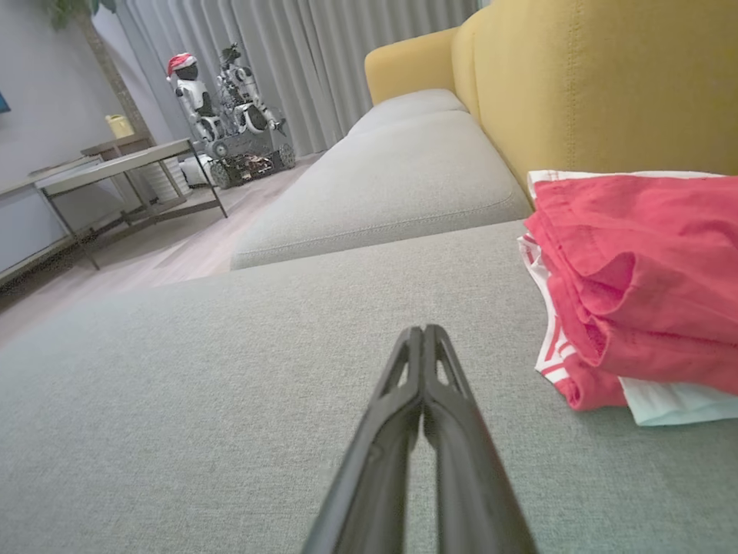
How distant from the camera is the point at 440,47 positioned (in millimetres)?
2467

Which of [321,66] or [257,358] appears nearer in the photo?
[257,358]

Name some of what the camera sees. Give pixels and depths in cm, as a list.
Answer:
- low table (119, 165): 202.1 cm

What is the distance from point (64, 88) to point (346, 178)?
3.130m

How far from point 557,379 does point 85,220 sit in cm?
289.5

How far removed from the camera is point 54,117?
2.812 meters

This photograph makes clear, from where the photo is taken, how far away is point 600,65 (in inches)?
17.21

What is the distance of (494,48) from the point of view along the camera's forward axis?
34.41 inches

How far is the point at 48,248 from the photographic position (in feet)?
7.440

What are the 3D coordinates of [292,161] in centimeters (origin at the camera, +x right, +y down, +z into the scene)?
(-64.1, -97.7, 344.6)

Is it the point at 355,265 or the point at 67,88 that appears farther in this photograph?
the point at 67,88

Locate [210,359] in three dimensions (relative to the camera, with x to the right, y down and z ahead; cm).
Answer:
(-12.7, 6.7, 31.9)

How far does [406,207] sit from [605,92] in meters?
0.321

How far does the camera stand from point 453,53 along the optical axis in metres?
2.311

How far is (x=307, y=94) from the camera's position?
11.876 feet

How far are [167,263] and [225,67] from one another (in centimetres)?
210.5

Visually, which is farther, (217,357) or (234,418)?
(217,357)

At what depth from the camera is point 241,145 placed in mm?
3344
